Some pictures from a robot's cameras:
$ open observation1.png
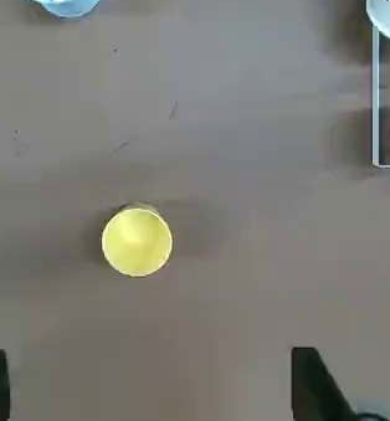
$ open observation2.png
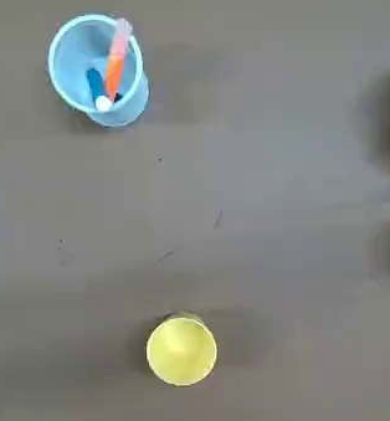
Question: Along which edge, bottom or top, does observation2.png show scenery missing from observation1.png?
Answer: top

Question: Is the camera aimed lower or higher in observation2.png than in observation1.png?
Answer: higher

